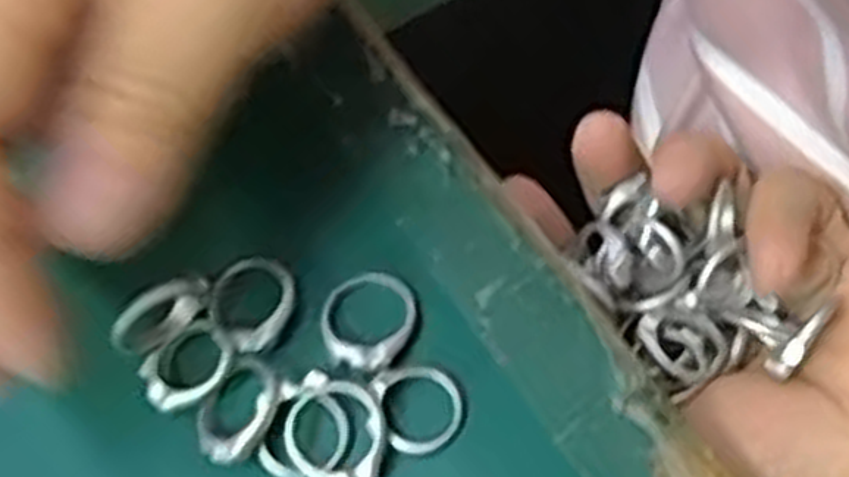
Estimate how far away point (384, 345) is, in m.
0.248
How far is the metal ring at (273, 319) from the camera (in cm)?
25.3
